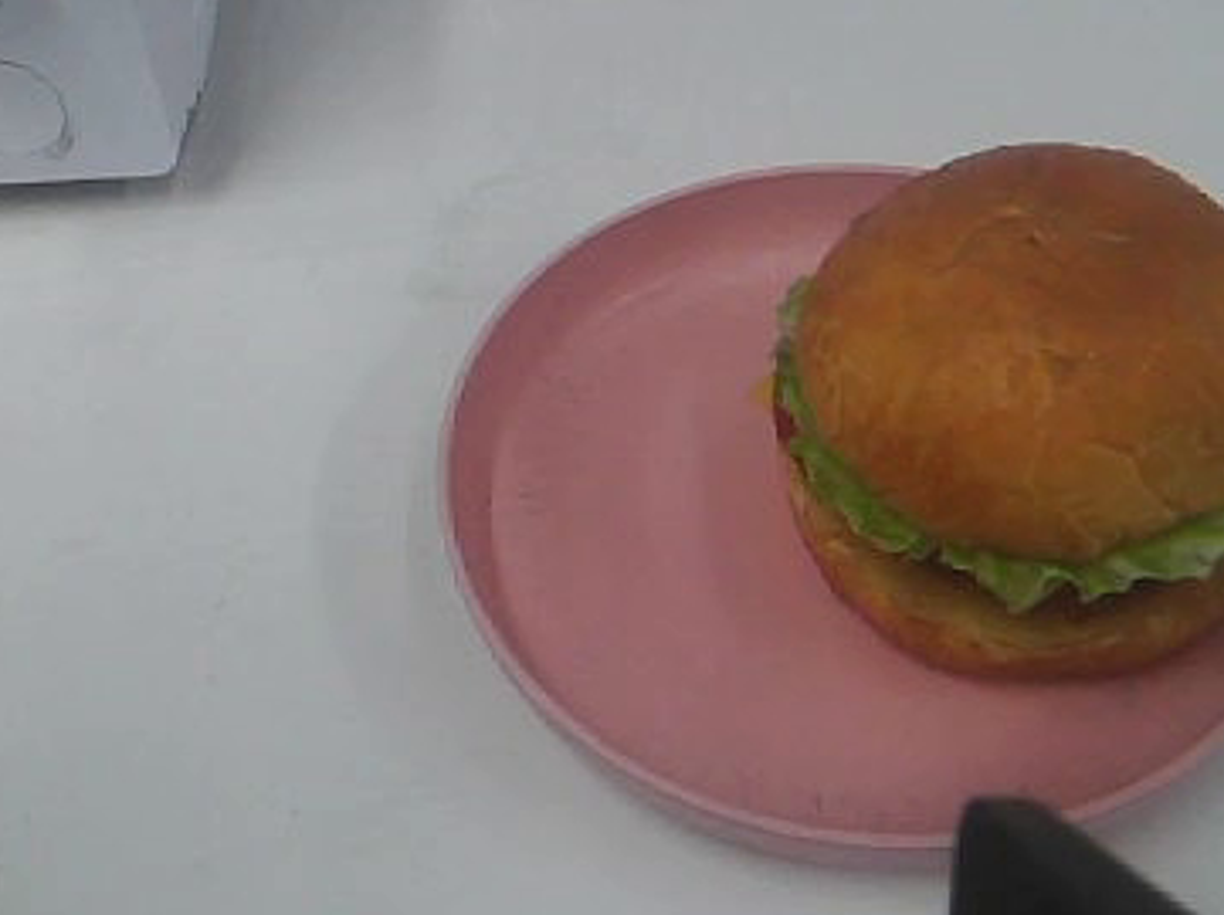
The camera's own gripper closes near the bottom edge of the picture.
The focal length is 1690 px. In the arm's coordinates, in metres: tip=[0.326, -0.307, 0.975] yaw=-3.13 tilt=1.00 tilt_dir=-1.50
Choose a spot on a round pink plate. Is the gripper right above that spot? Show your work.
Round pink plate: at (618, 523)
Spot straight below the gripper: below the image
Gap right in the image ≈ 0.024 m
Gap up in the image ≈ 0.202 m
Image right, in the arm's axes = (cos(yaw), sin(yaw)) = (cos(-3.13), sin(-3.13)) = (-1.000, -0.012)
Image up, in the arm's axes = (-sin(yaw), cos(yaw)) = (0.012, -1.000)
Move = gap right * image right + gap up * image up = 0.024 * (-1.000, -0.012) + 0.202 * (0.012, -1.000) = (-0.022, -0.202) m
Target = tip + move = (0.326, -0.307) + (-0.022, -0.202) = (0.304, -0.509) m
Distance to move = sqrt((-0.022)^2 + (-0.202)^2) = 0.203 m
Lined up (within 0.02 m)? 0.203 >= 0.02, so no
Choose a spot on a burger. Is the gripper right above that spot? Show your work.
Burger: at (1042, 388)
Spot straight below the gripper: below the image
Gap right in the image ≈ 0.105 m
Gap up in the image ≈ 0.167 m
Image right, in the arm's axes = (cos(yaw), sin(yaw)) = (cos(-3.13), sin(-3.13)) = (-1.000, -0.012)
Image up, in the arm's axes = (-sin(yaw), cos(yaw)) = (0.012, -1.000)
Move = gap right * image right + gap up * image up = 0.105 * (-1.000, -0.012) + 0.167 * (0.012, -1.000) = (-0.103, -0.168) m
Target = tip + move = (0.326, -0.307) + (-0.103, -0.168) = (0.223, -0.475) m
Distance to move = sqrt((-0.103)^2 + (-0.168)^2) = 0.197 m
Lined up (within 0.02 m)? 0.197 >= 0.02, so no
